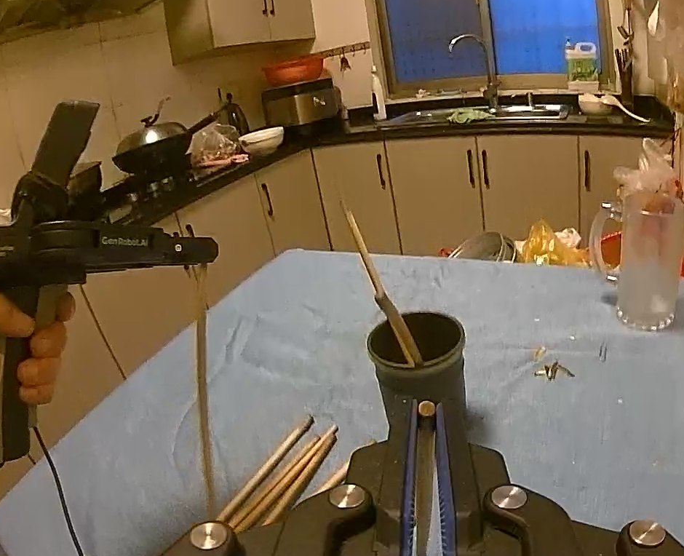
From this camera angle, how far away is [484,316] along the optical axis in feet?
1.774

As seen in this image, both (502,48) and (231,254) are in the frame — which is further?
(502,48)

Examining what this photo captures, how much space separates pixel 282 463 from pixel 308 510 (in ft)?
1.166

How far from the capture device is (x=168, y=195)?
136.1 cm

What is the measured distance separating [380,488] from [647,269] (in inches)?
18.63

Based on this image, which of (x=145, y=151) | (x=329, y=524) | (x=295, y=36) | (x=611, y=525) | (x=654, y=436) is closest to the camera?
(x=329, y=524)

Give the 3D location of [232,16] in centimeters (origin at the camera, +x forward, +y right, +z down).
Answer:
(167.7, -52.3, -112.7)

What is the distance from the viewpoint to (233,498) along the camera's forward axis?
36.7 centimetres

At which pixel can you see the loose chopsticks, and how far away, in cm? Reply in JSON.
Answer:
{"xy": [287, 473], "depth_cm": 37.8}

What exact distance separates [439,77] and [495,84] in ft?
1.483

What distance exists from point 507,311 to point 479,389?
150mm

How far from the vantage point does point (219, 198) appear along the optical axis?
1480 mm

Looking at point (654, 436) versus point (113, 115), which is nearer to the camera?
point (654, 436)

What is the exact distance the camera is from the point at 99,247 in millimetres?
218

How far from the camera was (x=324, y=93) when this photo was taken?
179.0 centimetres

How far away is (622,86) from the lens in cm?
147.3

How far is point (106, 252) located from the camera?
0.732 feet

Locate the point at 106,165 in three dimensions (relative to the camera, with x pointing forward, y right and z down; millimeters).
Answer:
(1606, -976, -451)

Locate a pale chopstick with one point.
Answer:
[426, 498]
